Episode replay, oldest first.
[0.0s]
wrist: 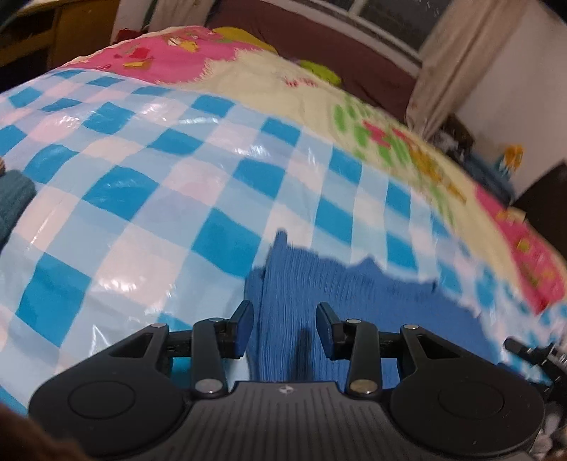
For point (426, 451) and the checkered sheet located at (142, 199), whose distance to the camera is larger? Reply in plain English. The checkered sheet located at (142, 199) sits farther back.
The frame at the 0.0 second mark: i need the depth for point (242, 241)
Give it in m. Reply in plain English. Depth: 0.230 m.
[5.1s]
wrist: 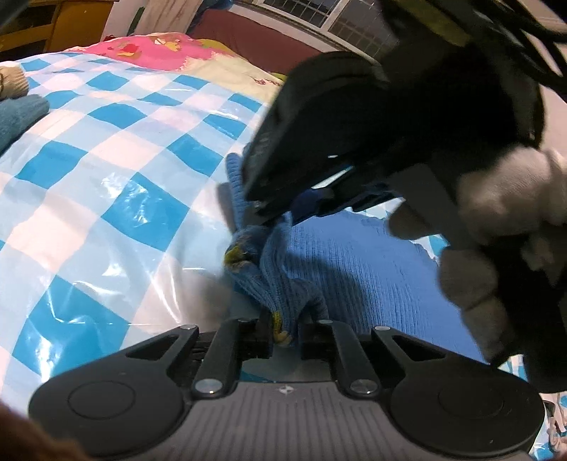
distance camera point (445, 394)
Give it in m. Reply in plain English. It's about 0.050 m away.
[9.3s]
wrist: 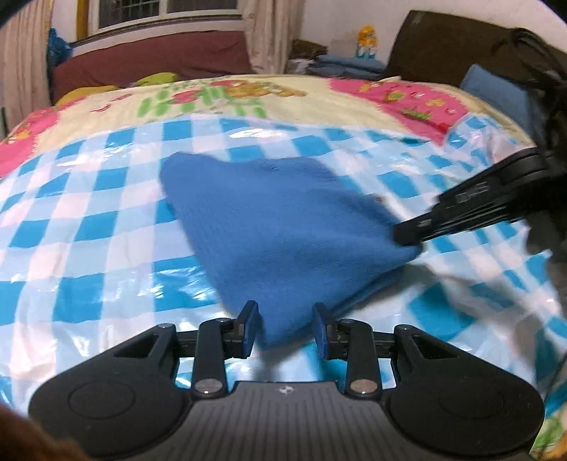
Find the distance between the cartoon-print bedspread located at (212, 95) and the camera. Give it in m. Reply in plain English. 0.659 m.
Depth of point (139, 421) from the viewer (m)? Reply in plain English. I'd estimate 0.042 m.
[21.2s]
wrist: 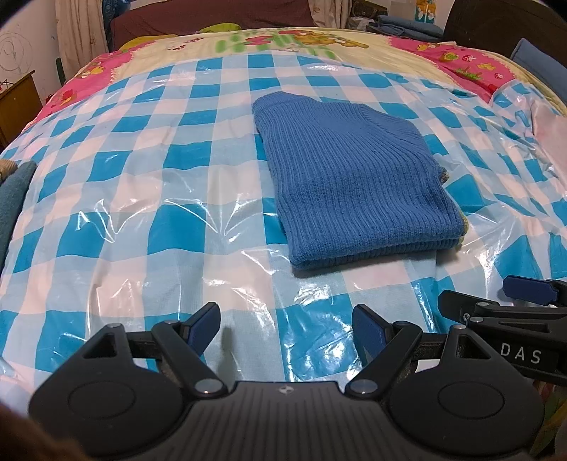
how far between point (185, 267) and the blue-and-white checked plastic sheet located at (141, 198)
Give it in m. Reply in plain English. Somewhere around 0.103 m.
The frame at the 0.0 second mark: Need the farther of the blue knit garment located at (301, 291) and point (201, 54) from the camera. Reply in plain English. Point (201, 54) sits farther back.
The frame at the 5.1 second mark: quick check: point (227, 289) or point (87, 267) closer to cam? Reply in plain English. point (87, 267)
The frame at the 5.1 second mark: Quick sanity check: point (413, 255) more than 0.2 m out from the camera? yes
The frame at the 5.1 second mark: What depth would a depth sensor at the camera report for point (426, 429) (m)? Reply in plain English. Roughly 0.040 m from the viewpoint.
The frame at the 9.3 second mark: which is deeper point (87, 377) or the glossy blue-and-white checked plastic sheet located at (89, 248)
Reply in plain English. The farther one is the glossy blue-and-white checked plastic sheet located at (89, 248).
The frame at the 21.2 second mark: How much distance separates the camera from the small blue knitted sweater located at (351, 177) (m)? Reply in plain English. I'd estimate 0.206 m.
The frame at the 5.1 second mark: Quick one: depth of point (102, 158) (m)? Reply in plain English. About 0.176 m from the camera.
